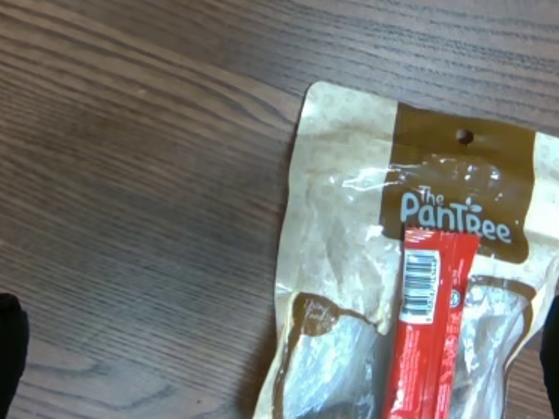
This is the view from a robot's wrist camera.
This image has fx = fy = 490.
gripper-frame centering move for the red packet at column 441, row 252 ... Right 7.3 cm; down 6.2 cm.
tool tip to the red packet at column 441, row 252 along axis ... 10.1 cm.
